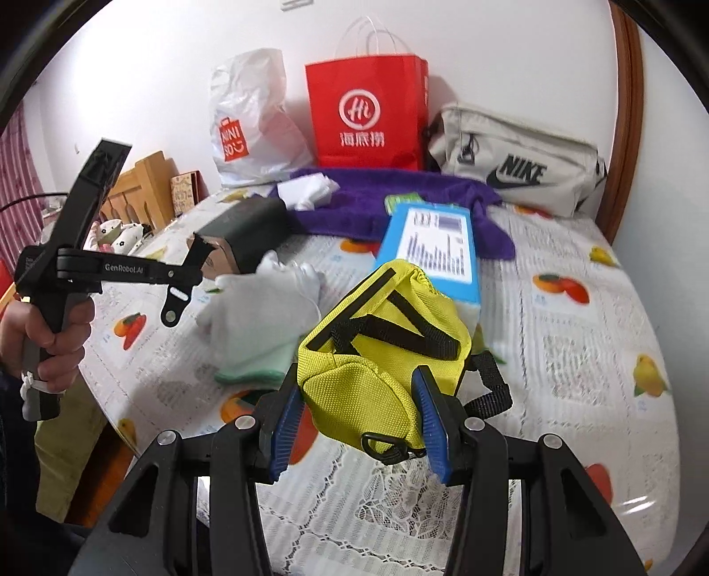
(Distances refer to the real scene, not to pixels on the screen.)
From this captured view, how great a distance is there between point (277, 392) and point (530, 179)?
52.5 cm

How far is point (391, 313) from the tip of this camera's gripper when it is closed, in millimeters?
35

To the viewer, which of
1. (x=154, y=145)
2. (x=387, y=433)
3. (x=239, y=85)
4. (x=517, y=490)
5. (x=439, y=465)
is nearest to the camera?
(x=439, y=465)

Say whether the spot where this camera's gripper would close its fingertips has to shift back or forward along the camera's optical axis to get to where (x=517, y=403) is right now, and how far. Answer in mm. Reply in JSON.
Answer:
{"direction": "forward", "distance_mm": 50}

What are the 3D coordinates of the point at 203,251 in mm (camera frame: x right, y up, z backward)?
(-152, 49, -231)

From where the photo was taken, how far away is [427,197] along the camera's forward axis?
0.444m

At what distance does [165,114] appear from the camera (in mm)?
640

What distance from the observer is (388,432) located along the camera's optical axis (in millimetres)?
97

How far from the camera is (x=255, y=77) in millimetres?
384

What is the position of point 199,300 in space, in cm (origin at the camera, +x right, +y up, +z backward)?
(-19.5, 0.1, -28.9)

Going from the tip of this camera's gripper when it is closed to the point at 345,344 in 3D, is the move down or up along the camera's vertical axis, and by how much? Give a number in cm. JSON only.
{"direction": "up", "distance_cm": 1.8}

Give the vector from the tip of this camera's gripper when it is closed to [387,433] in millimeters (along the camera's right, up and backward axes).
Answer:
(10, -15, 32)

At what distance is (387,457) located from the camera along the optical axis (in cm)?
9.8

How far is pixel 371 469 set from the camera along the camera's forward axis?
15.8cm

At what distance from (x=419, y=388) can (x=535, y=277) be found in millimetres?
276

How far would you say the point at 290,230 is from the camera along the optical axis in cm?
37.2

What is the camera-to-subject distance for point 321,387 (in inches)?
3.92

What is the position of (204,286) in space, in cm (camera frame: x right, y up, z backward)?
(-20.0, 1.9, -30.8)

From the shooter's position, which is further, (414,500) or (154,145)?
(154,145)

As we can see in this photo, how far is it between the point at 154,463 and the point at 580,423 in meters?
0.267

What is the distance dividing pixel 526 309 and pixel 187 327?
0.368 metres

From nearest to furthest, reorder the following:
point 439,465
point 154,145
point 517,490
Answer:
1. point 439,465
2. point 517,490
3. point 154,145

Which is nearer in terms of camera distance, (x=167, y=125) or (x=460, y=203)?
(x=460, y=203)

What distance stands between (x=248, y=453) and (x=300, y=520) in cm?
11.6

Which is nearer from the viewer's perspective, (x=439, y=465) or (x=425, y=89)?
(x=439, y=465)

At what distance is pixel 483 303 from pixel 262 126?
20.54 inches

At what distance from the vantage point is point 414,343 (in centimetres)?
13.0
